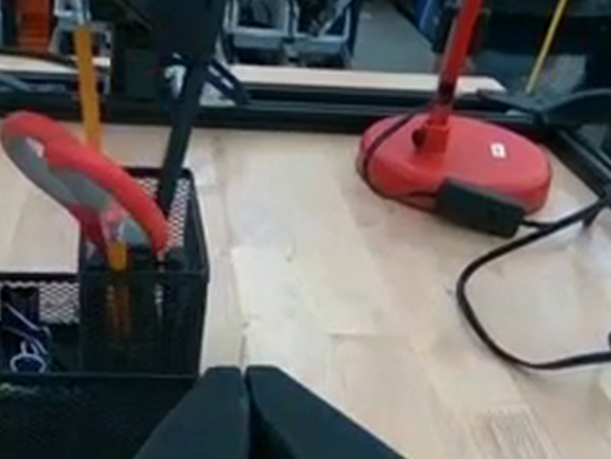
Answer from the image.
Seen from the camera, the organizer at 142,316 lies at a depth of 0.34 m.
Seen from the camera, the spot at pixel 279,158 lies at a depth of 0.69 m.
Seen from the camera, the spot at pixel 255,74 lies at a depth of 0.84 m.
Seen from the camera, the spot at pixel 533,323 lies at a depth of 0.52 m.
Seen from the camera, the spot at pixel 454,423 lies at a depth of 0.43 m.
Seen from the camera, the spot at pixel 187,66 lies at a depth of 0.37 m.
